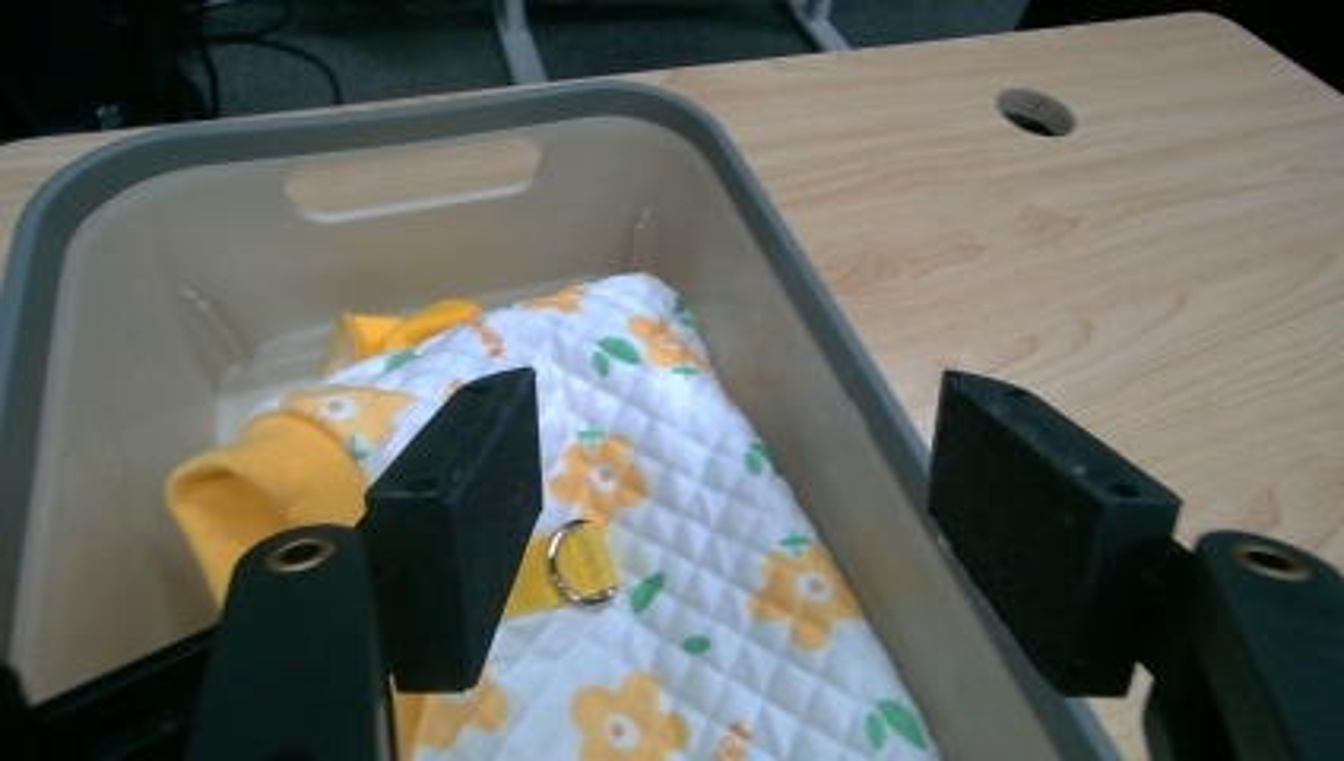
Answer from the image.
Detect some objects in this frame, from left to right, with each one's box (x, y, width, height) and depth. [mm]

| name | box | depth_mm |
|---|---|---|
| gray plastic bin | [0, 82, 1109, 676] | 223 |
| white floral quilted cloth | [314, 273, 624, 488] | 188 |

